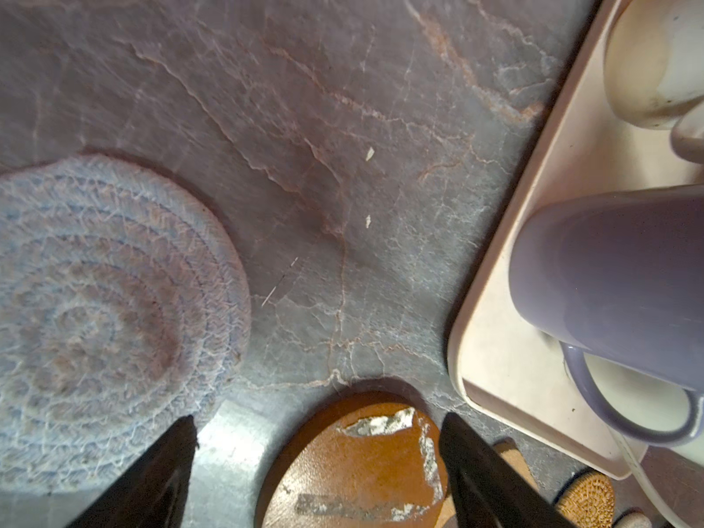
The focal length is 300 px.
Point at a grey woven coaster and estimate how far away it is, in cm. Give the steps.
Position in the image: (76, 303)
Edges: (74, 157), (74, 490)
Size in pixels = 490 - 157 = 333 px
True size ≈ 11.2 cm
Depth = focal length × true size / size in pixels = 300 × 11.2 / 333 = 10.1 cm
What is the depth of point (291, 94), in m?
0.123
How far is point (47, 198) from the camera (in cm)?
9.7
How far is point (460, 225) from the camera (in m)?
0.167
